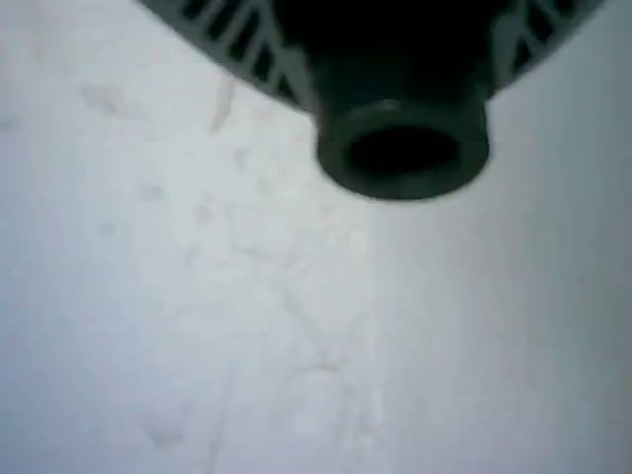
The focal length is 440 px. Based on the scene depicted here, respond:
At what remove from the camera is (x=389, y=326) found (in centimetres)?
22.4

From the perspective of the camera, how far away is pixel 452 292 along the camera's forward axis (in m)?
0.222

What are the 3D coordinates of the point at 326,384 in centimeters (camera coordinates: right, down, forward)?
(0.0, 7.5, 22.6)

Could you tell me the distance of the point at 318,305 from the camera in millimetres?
229

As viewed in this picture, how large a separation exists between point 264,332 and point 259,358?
0.014m

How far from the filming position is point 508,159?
22.2 cm

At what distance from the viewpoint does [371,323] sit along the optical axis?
0.225m

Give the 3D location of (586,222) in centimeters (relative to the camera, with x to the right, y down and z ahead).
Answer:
(12.5, -0.7, 21.6)

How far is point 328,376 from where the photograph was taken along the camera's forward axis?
0.226 meters

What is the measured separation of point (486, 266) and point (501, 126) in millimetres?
70

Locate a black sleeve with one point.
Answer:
(404, 150)

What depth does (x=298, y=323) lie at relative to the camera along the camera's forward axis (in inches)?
9.03

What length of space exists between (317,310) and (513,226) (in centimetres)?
10.6

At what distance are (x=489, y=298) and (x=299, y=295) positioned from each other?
0.095 m

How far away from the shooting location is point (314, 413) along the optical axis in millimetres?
226
